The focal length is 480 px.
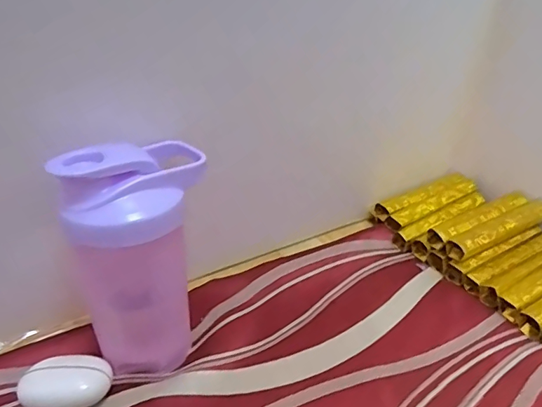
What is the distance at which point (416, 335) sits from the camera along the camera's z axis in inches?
16.37

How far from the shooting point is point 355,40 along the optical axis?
451 millimetres

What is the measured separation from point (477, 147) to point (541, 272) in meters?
0.203

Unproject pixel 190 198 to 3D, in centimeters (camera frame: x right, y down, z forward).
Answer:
(-7.8, -0.5, 46.5)

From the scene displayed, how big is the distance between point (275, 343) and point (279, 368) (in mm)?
27

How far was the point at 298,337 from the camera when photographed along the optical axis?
0.417 metres

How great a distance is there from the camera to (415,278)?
48.6 cm

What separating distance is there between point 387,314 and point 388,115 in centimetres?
22.4

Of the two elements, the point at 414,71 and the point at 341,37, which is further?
the point at 414,71

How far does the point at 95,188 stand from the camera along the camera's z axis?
30.8 cm

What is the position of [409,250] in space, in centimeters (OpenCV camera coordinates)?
(15.3, 5.1, 52.1)

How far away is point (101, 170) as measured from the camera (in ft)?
1.010

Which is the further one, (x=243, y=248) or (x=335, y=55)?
(x=243, y=248)

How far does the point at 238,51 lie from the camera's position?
13.53 inches

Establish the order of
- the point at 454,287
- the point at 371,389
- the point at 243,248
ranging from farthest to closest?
the point at 243,248 > the point at 454,287 > the point at 371,389

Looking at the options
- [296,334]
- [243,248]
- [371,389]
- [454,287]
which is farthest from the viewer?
[243,248]

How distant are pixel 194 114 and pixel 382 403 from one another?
0.263 m

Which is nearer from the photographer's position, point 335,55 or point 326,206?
point 335,55

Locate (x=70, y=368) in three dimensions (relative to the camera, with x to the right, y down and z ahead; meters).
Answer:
(-0.146, 0.120, 0.354)

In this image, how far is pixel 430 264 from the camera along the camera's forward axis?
0.508m

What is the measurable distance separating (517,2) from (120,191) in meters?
0.467

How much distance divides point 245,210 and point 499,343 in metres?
0.272

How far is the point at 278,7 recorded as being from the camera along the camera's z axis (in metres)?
0.341
